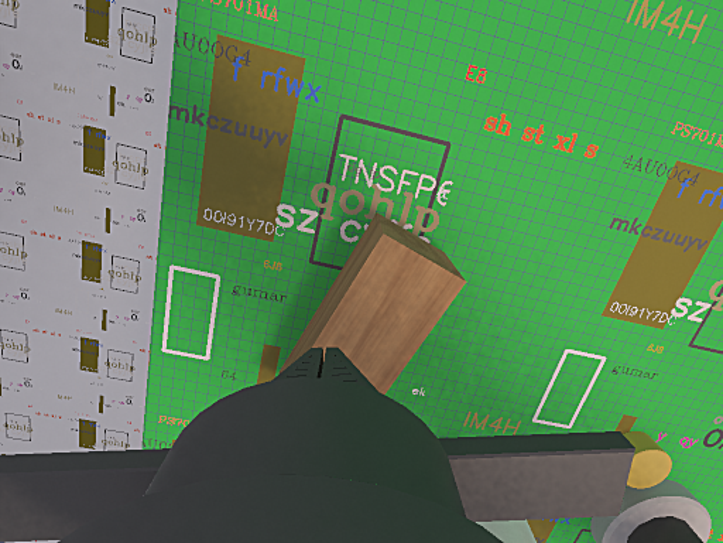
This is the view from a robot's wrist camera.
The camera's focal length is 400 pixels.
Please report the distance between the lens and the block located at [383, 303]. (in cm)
~21.8 centimeters
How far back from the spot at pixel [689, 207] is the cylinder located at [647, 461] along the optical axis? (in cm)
~4.5 centimeters
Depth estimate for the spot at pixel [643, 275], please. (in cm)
~27.5 centimeters
